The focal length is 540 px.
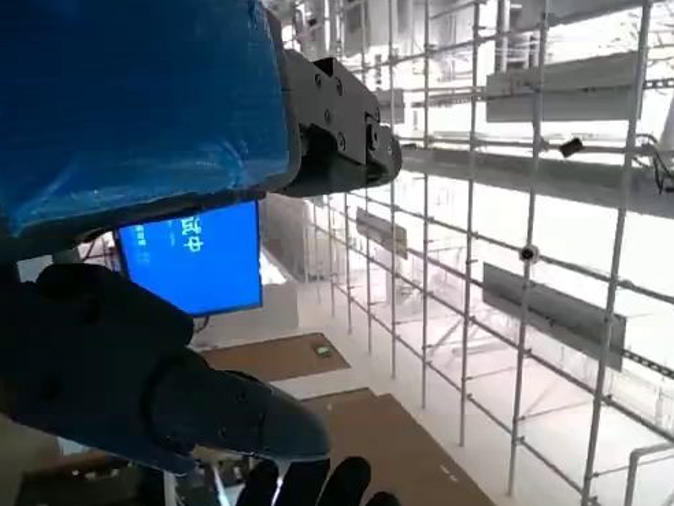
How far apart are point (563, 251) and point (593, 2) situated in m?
1.157

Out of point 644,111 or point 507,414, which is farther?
point 507,414

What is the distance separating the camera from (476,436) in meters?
3.227

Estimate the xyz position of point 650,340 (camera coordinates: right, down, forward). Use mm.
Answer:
(1417, 401, 2499)

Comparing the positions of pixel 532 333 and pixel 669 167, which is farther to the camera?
pixel 532 333

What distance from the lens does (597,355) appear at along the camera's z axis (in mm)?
2681

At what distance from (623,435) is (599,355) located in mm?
410

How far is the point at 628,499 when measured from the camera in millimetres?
2490

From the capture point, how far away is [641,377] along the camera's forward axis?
254.8 cm

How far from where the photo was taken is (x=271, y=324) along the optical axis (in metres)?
4.689

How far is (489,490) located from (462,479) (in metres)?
0.154

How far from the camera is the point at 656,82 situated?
222.1cm

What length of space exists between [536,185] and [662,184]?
0.699 meters

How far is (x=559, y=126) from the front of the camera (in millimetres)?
2743

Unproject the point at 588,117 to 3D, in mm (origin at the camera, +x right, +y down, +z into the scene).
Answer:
(1130, -609, 2533)

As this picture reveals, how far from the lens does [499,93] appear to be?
9.949 feet

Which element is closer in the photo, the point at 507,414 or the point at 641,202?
the point at 641,202

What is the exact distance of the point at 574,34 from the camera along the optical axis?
2.543 metres

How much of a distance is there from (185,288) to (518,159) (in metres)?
2.239

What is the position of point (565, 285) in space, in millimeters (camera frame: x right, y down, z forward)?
(1191, 176, 2885)

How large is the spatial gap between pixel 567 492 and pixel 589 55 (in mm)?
2114
